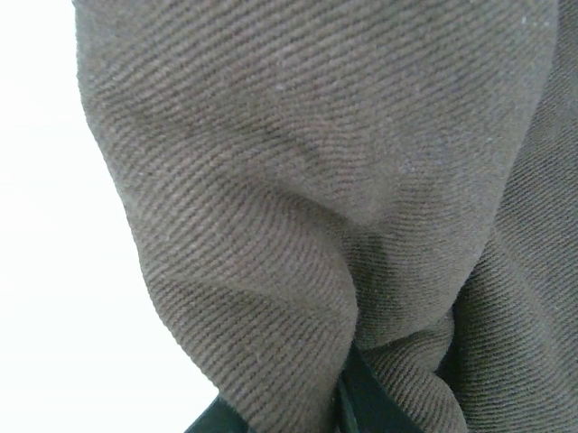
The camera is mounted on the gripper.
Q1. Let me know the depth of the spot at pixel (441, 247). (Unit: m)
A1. I'd say 0.075m.

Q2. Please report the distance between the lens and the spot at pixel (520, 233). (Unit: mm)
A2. The spot at pixel (520, 233) sits about 97mm away.

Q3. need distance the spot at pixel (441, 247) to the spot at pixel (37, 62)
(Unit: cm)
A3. Around 13.9cm.

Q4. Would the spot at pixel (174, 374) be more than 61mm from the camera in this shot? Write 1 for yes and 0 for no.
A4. 1

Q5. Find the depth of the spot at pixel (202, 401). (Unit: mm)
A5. That's 132mm.

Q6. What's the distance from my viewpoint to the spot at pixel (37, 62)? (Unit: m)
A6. Maybe 0.119m.

